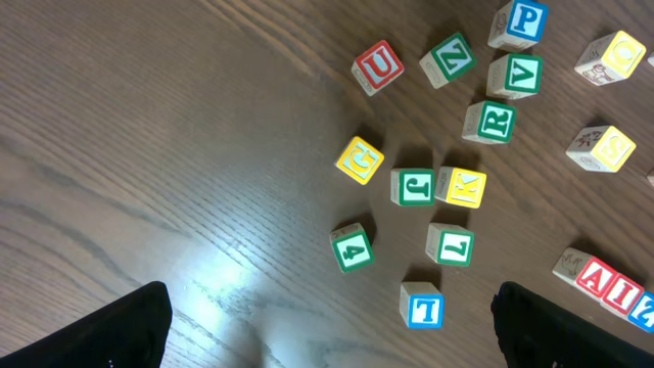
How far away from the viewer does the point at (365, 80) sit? 0.270 m.
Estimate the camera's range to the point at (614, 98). 0.306 m.
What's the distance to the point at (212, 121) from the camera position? 0.292 m.
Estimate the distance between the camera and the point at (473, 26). 0.295 m.
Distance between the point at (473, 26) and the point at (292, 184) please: 0.215 m.
